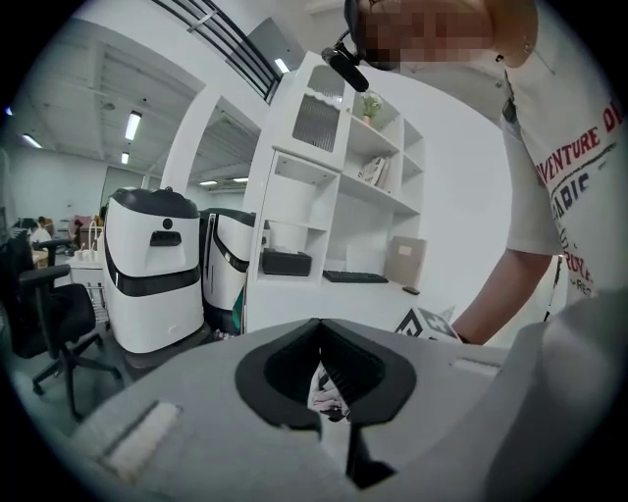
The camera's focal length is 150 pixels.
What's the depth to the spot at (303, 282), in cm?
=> The spot at (303, 282) sits about 62.1 cm away.
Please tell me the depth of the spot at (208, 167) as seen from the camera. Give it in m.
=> About 3.606 m from the camera.
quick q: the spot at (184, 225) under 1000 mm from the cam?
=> yes
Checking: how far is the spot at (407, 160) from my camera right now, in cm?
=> 78.3 cm.
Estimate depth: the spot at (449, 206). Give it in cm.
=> Depth: 71.0 cm.
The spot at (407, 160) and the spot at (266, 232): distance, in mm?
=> About 1277 mm.
